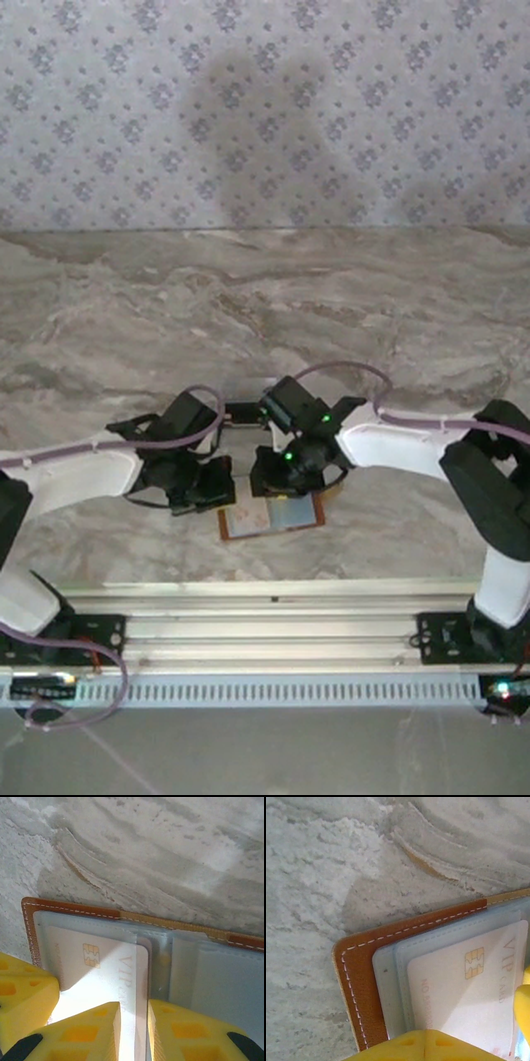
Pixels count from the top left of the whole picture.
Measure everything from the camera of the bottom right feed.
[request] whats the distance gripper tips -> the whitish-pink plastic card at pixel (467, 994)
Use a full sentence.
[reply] The distance separating the whitish-pink plastic card at pixel (467, 994) from the fingertips is 2.5 centimeters.
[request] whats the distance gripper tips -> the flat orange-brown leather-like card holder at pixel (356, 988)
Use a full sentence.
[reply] The distance separating the flat orange-brown leather-like card holder at pixel (356, 988) from the fingertips is 3.4 centimeters.
